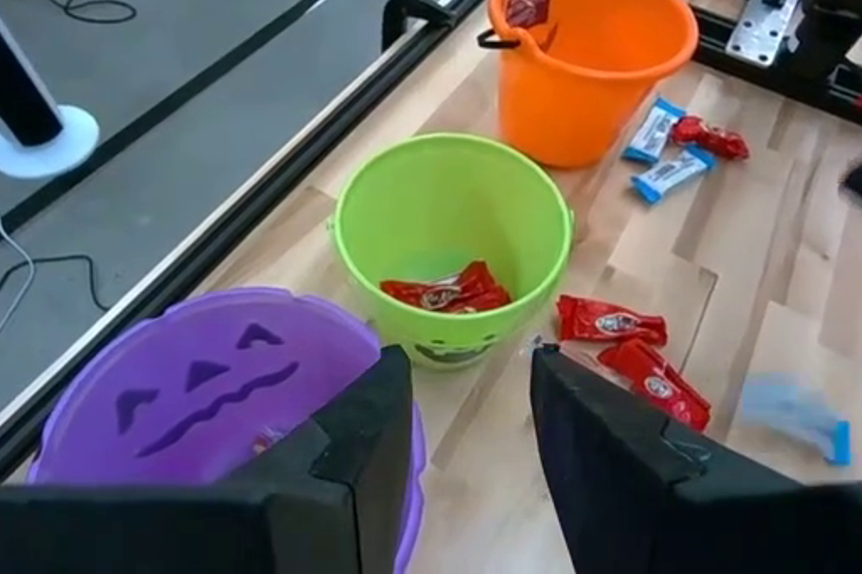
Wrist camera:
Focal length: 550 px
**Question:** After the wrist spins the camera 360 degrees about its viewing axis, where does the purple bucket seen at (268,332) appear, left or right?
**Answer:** Left

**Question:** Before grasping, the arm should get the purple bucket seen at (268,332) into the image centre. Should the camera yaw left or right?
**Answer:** Left

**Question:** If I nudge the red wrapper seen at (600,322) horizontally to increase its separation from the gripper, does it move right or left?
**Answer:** Right

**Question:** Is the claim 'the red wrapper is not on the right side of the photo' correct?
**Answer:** No

